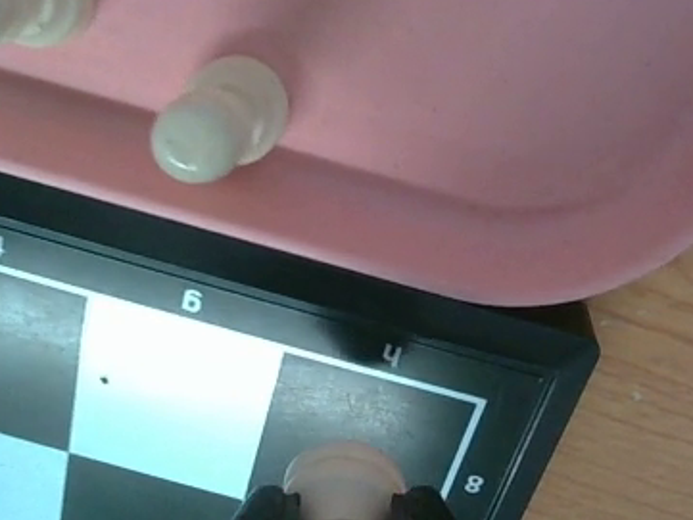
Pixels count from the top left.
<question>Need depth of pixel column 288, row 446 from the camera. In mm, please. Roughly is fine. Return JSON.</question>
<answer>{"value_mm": 125}</answer>
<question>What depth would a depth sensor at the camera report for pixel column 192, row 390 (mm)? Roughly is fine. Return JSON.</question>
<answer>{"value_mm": 122}</answer>
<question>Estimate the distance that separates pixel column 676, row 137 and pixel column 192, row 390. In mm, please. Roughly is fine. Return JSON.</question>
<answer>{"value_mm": 85}</answer>
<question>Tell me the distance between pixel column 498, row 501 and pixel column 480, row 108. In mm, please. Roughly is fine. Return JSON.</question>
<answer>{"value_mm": 65}</answer>
